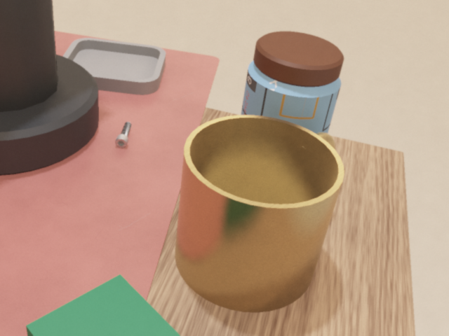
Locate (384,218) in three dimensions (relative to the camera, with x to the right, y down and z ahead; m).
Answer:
(0.114, 0.036, 0.380)

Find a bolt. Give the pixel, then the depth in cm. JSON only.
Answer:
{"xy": [123, 136], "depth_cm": 40.7}

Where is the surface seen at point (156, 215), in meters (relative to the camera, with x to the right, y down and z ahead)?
(-0.045, 0.032, 0.351)

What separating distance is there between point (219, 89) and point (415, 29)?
1702mm

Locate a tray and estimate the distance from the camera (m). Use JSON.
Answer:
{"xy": [120, 64], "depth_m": 0.518}

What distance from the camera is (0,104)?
0.363 metres

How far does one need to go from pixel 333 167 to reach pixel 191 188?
8.2cm

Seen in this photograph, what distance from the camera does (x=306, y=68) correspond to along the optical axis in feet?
1.088

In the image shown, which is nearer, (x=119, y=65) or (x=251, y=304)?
(x=251, y=304)

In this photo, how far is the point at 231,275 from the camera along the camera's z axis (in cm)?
28.2

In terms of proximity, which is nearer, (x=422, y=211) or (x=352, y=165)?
(x=352, y=165)

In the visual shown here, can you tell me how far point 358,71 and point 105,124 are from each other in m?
2.538

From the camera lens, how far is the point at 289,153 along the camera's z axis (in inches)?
12.94

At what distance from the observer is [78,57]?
52.1 centimetres

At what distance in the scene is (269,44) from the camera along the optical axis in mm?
352

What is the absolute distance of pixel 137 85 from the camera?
0.474 meters

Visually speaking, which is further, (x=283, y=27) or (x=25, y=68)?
(x=283, y=27)

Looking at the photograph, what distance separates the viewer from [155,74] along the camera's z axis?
0.488 m

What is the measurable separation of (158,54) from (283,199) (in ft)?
0.827
